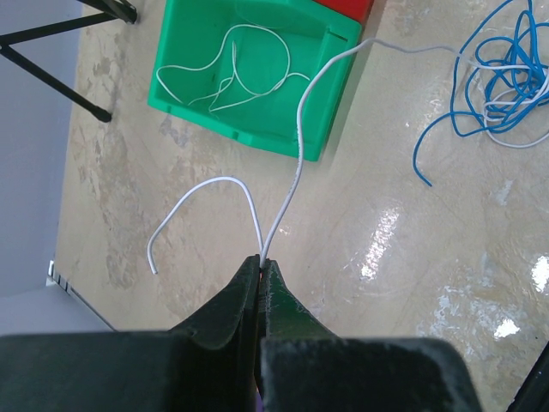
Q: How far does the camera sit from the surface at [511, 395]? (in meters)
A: 0.261
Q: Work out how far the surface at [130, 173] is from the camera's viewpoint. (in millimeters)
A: 495
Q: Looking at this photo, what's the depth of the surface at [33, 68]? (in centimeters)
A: 39.5
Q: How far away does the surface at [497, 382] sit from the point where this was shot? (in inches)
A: 10.5
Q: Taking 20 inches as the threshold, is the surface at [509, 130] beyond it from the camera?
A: No
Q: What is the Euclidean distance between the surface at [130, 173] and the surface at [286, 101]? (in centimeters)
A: 28.0
